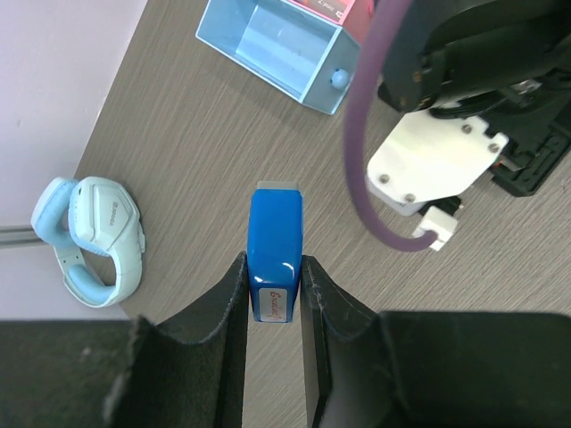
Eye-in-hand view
the depth at the spot at (282, 111)?
42 centimeters
the depth at the spot at (272, 43)?
42 centimeters
the depth at the spot at (192, 367)?
5 centimeters
the depth at the spot at (78, 47)?
51 centimeters
the depth at the spot at (71, 380)?
3 centimeters
